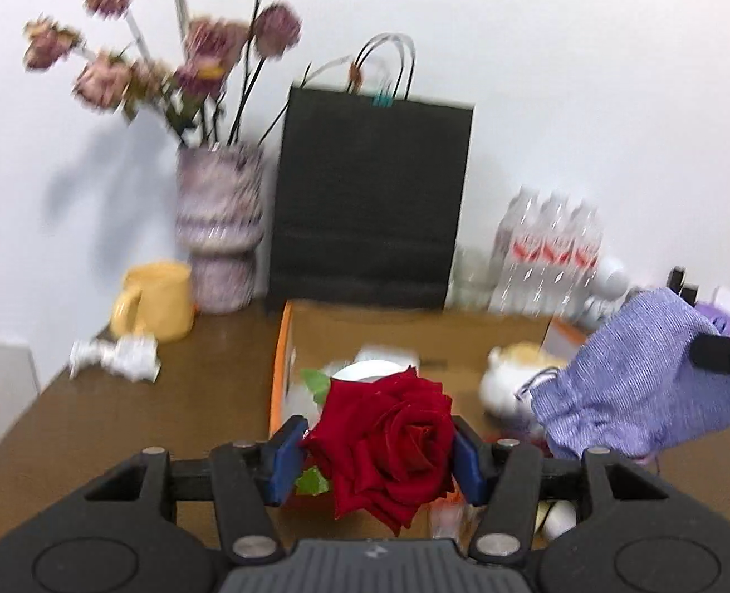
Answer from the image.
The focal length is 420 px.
Question: What's the distance to the spot at pixel (678, 227) from the camera position? Round it.
Answer: Approximately 70 cm

Question: The spot at pixel (404, 394): more than 20 cm from the lens or not? Answer yes or no.
Answer: No

Question: Work out which of the spot at pixel (356, 232) and the spot at pixel (550, 168) is closer to the camera.
Answer: The spot at pixel (356, 232)

